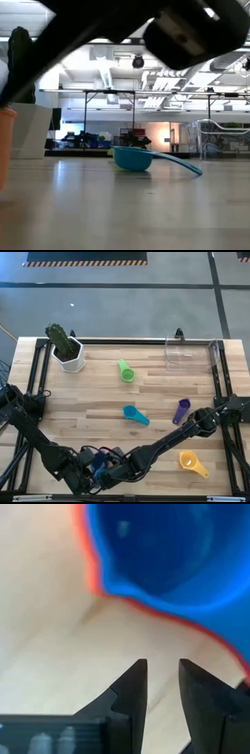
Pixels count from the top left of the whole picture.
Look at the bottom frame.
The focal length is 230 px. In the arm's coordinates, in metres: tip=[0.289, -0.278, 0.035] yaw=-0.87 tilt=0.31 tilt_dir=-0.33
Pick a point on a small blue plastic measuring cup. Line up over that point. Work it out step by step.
Small blue plastic measuring cup: pixel (191, 552)
Spot straight below the gripper: (143, 647)
Offset right in the image ≈ 0.026 m
Offset up in the image ≈ 0.060 m
Image right, in the arm's axes = (cos(yaw), sin(yaw)) = (cos(-0.87), sin(-0.87)) = (0.645, -0.764)
Image up, in the arm's axes = (-sin(yaw), cos(yaw)) = (0.764, 0.645)
Move = offset right × image right + offset up × image up = 0.026 × (0.645, -0.764) + 0.060 × (0.764, 0.645) = (0.063, 0.019) m
Target = tip + move = (0.289, -0.278) + (0.063, 0.019) = (0.352, -0.259) m
Length of the move = √(0.063² + 0.019²) = 0.066 m
Lined up to begin with (within 0.02 m)? 0.066 ≥ 0.02, so no
